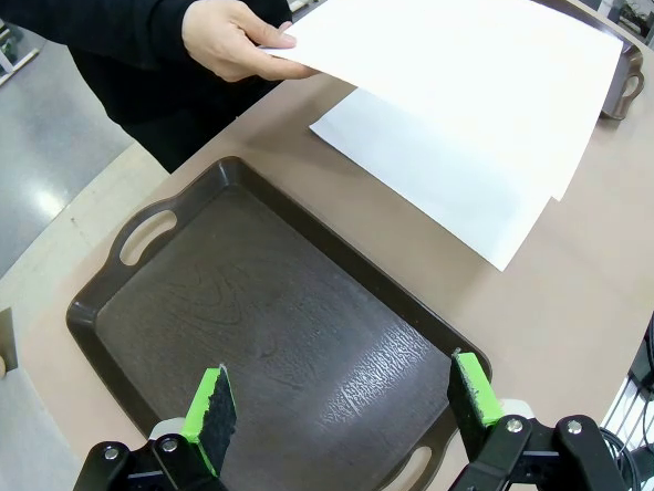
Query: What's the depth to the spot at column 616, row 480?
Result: 6.3 cm.
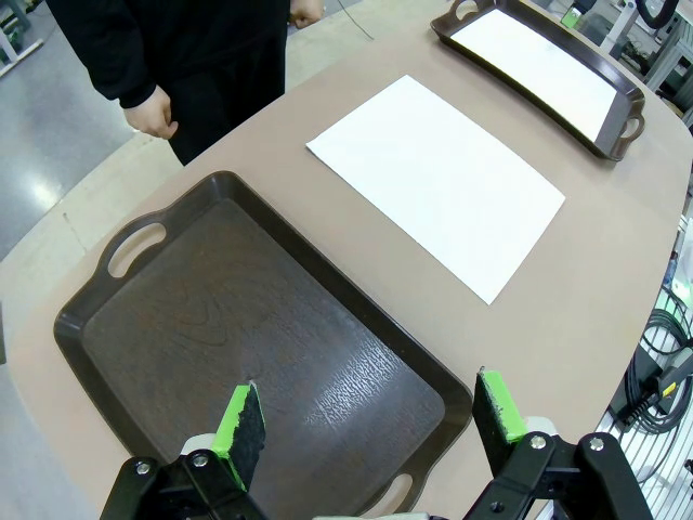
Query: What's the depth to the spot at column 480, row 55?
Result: 54.2 cm.
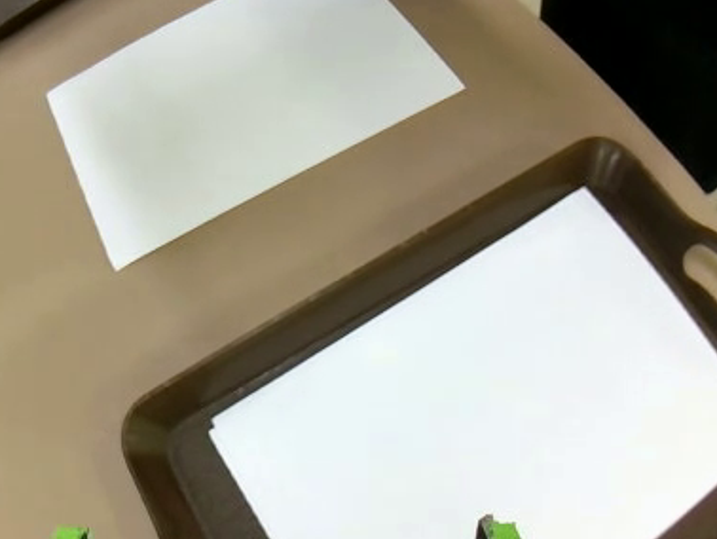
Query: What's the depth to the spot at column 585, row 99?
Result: 50.1 cm.
